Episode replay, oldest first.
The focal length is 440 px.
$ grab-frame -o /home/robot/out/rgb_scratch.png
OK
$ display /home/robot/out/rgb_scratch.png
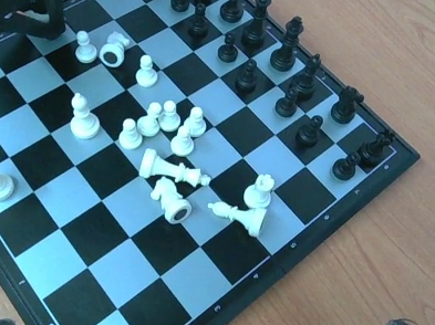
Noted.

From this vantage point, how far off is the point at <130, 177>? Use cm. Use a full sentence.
From the lens, the point at <130, 177> is about 28.9cm away.
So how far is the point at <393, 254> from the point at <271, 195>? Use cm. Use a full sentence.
Measured in 3D, the distance from the point at <393, 254> to the point at <271, 195> is 9.6cm.
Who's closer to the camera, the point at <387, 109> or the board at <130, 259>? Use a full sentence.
Comparing how far the point at <387, 109> and the board at <130, 259> are from the camera, the nearer is the board at <130, 259>.
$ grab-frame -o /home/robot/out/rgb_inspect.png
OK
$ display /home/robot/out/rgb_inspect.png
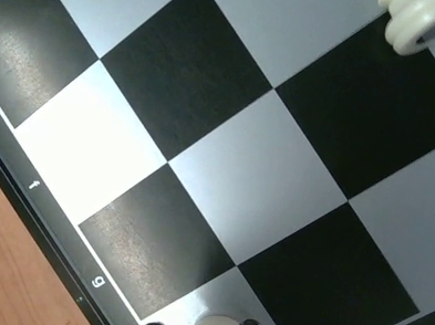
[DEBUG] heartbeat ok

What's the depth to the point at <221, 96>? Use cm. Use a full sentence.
The point at <221, 96> appears at a camera distance of 10.6cm.
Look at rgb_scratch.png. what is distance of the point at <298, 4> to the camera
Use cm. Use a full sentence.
The z-distance from the camera to the point at <298, 4> is 40.9cm.
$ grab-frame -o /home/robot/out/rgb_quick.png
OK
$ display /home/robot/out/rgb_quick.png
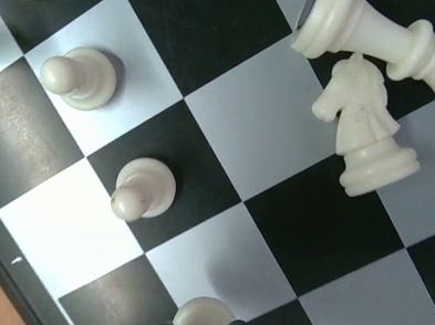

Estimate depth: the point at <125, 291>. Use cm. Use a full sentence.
Along the camera's viewing axis, the point at <125, 291> is 12.3cm out.
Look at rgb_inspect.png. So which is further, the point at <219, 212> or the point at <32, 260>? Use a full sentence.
Depth comparison of the point at <219, 212> and the point at <32, 260>: the farther is the point at <32, 260>.
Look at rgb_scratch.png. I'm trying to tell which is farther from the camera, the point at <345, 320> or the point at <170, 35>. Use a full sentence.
When the point at <345, 320> and the point at <170, 35> are compared by camera distance, the farther is the point at <170, 35>.
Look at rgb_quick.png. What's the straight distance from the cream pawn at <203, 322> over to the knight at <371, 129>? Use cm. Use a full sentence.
The distance of the cream pawn at <203, 322> from the knight at <371, 129> is about 5.8cm.
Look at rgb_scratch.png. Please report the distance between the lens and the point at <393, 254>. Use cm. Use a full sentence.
The z-distance from the camera to the point at <393, 254> is 30.4cm.
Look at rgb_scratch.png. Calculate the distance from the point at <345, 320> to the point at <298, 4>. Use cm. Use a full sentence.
The 3D distance between the point at <345, 320> and the point at <298, 4> comes to 27.9cm.
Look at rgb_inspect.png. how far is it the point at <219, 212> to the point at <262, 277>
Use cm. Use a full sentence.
The 3D distance between the point at <219, 212> and the point at <262, 277> comes to 2.0cm.
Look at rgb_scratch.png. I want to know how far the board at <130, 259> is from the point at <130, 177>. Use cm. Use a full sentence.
In the real scene, the board at <130, 259> and the point at <130, 177> are separated by 5.6cm, point to point.
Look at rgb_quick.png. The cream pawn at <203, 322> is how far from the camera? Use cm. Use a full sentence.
The camera sees the cream pawn at <203, 322> at a depth of 9.6cm.
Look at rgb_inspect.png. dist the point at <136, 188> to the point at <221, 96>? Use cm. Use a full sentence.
Taking depth into account, the point at <136, 188> and the point at <221, 96> are 3.2cm apart.
